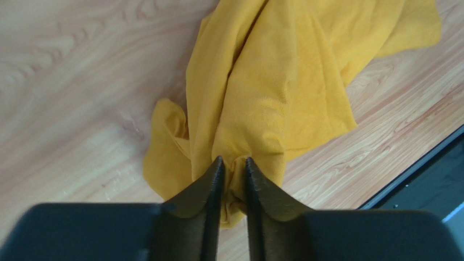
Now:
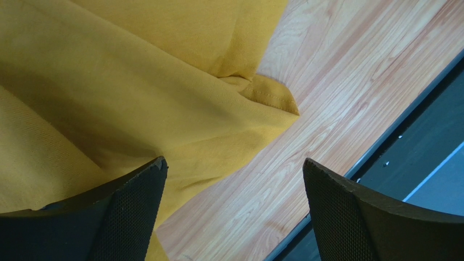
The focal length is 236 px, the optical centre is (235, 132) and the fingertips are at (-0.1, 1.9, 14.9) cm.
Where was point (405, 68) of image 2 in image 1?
[414, 133]
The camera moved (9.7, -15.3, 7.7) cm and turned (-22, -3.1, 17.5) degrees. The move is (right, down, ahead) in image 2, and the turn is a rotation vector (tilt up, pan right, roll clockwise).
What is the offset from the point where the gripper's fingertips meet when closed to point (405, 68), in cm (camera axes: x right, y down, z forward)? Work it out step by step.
Same point in image 1: (414, 133)
Lens distortion: small
With the camera's turn undone = (414, 133) rotated by (22, 3.1, -17.5) degrees = (436, -32)
Disparity in y = -32 - 68 = -100 px
Pixels from centre = -32 - 132 = -164 px
Depth = (focal length * move down - pixels from centre * move ahead) / disparity = (236 * (-15.3) - (-164) * 7.7) / (-100) = (-3610.8 - (-1262.8)) / (-100) = -2348 / (-100) = 23.5 cm
Right of the camera ≈ 17.2 cm
Down from the camera ≈ -6.5 cm
From the fingertips = (right, down, depth) - fingertips = (17.2, -6.5, 23.5) - (-0.1, 1.9, 14.9) = (17.3, -8.4, 8.6) cm
Between the fingers? no
